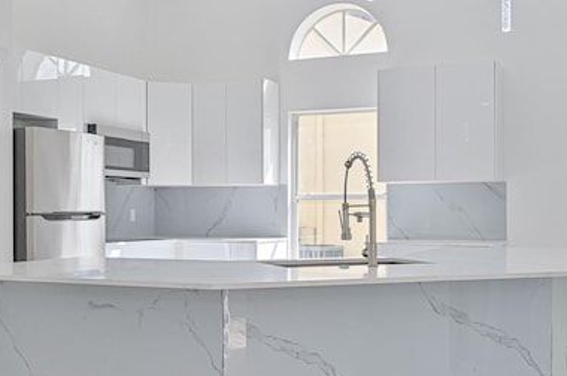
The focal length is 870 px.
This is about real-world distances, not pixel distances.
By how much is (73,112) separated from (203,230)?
190 centimetres

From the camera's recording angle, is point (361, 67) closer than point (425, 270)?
No

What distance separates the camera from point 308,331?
2927 mm

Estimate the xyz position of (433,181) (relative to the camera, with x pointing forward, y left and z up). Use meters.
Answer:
(6.03, -1.03, 0.05)

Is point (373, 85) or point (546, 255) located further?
point (373, 85)

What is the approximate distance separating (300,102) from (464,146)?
1415 millimetres

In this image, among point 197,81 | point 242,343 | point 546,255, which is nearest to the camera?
point 242,343

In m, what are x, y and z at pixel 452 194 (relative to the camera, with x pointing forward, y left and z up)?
(6.34, -1.23, -0.05)

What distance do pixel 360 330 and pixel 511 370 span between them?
65 cm

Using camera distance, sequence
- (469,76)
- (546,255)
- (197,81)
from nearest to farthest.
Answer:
1. (546,255)
2. (469,76)
3. (197,81)

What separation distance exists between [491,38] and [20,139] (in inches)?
129

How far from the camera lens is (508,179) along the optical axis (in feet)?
20.0

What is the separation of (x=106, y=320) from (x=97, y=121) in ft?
10.0

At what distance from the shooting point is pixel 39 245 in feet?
16.2

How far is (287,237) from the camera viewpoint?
6795mm

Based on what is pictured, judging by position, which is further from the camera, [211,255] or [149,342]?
[211,255]

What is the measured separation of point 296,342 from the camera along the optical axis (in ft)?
9.54

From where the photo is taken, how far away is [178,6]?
7197mm

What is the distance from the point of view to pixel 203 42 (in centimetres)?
708

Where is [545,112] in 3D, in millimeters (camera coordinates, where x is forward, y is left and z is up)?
(6006, -1791, 514)

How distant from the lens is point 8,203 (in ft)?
15.9

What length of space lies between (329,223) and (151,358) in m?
3.95

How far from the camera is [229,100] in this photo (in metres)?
6.68
